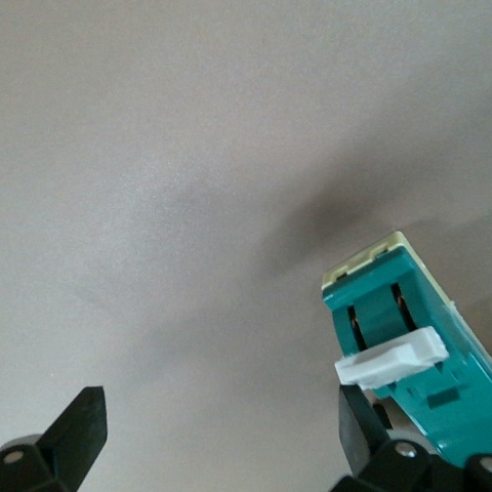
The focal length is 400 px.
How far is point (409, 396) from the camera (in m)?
0.174
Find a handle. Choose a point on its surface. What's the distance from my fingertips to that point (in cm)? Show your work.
Where the fingertips would meet: at (222, 392), depth ≈ 16.4 cm
Handle: at (392, 357), depth ≈ 15.2 cm
Forward = object depth − fingertip depth = 15.2 − 16.4 = -1.2 cm
Right of the fingertips ≈ 6.6 cm
Down from the fingertips ≈ -1.7 cm
Straight-line distance = √(forward² + right² + down²) = √((-1.2)² + 6.6² + (-1.7)²) = 6.9 cm
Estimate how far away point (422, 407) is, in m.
0.176
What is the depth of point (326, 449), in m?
0.251
